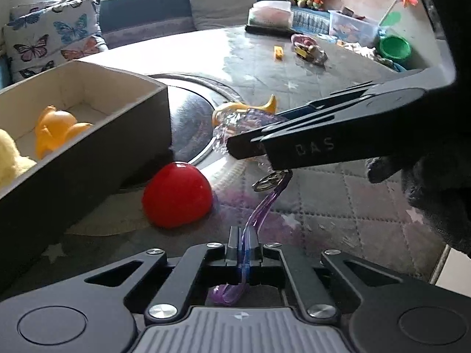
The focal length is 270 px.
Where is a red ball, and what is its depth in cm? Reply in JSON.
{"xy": [176, 195], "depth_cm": 20.2}
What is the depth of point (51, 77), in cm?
27.9
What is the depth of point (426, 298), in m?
0.056
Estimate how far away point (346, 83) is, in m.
0.459
